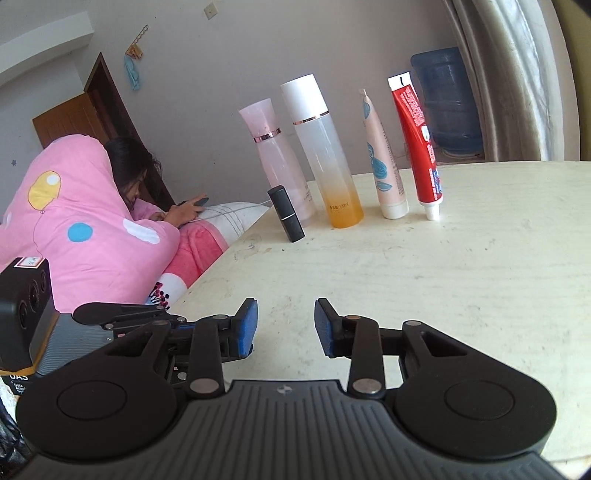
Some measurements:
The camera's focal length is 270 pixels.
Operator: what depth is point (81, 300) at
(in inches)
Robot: 16.0 inches
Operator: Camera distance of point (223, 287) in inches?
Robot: 12.8 inches
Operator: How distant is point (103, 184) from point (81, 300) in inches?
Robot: 11.1 inches
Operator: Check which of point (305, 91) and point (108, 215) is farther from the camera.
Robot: Point (108, 215)
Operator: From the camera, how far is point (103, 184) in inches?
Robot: 21.1 inches
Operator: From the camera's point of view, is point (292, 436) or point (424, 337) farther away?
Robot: Point (424, 337)
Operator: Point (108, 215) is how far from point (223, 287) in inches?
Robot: 15.6 inches
